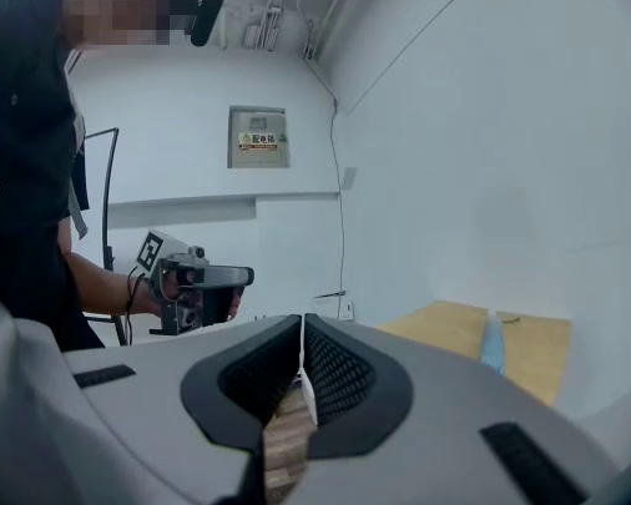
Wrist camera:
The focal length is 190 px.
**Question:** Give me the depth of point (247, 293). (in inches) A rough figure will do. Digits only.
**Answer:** 51

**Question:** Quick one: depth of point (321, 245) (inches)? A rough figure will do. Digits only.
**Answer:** 58

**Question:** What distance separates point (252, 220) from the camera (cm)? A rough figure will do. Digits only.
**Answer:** 134

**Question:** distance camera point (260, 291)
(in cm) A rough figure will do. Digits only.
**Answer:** 133

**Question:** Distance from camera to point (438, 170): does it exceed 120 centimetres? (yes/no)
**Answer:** no

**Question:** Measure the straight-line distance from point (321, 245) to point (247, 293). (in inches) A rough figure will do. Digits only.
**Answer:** 26

